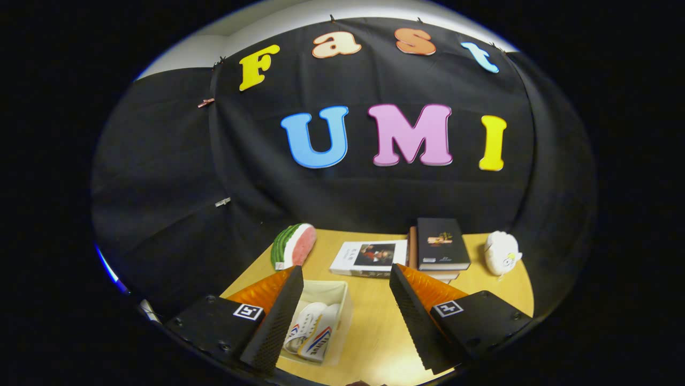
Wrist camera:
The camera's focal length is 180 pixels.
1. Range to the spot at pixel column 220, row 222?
92.3 cm
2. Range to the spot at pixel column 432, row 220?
67.5 cm
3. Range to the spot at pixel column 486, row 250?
47.3 cm
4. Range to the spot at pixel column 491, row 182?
66.2 cm
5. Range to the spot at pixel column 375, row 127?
69.8 cm
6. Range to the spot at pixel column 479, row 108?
51.9 cm
